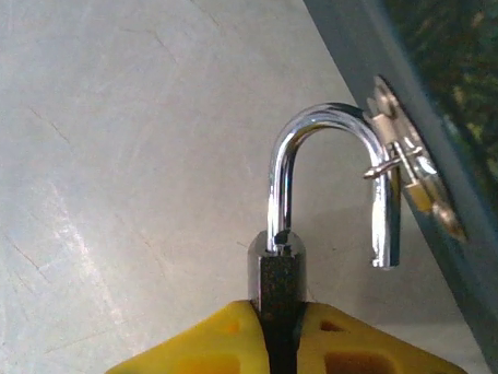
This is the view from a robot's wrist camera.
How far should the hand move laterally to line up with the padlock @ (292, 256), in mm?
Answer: right 2
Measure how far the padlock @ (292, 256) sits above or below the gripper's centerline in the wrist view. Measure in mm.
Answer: up 18
